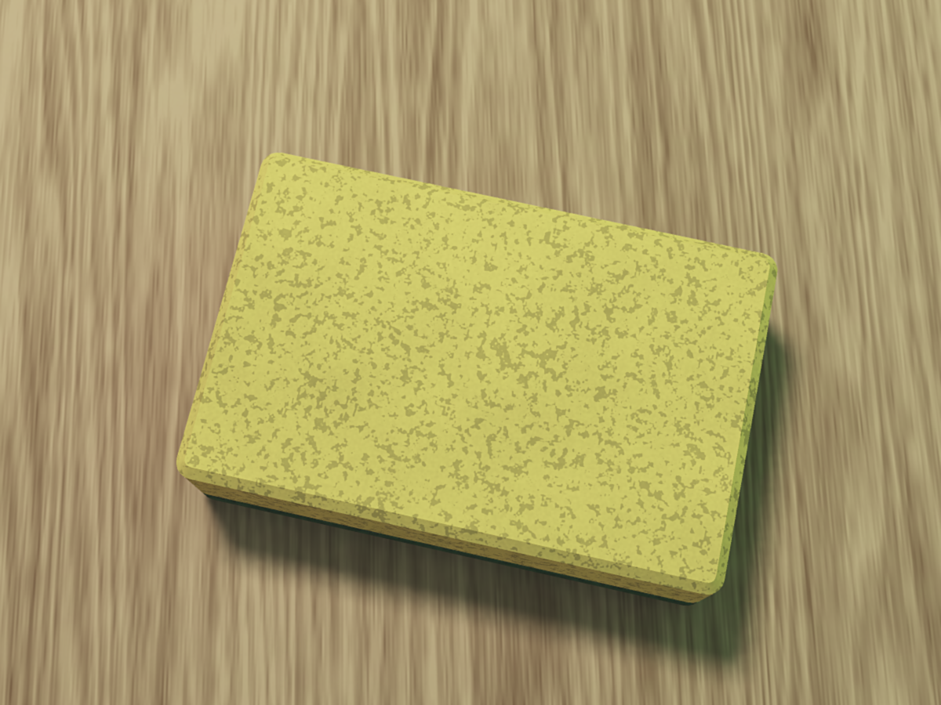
Along the camera's viewing axis, the sponge seen at (484, 378) is 26.2 centimeters out.
The depth of the spot at pixel (393, 157) is 30.4 centimeters.
A string stretched from the sponge seen at (484, 378) to the spot at pixel (648, 276) would measure 3.9 centimeters.
The distance between the lens and the spot at pixel (758, 263) is 26.8 centimeters.
In this image, the depth of the spot at pixel (700, 397) is roughly 26.1 centimeters.
From where the picture was taken, the spot at pixel (648, 276) is about 26.7 centimeters away.
In this image, the depth of the spot at pixel (740, 342) is roughly 26.4 centimeters.
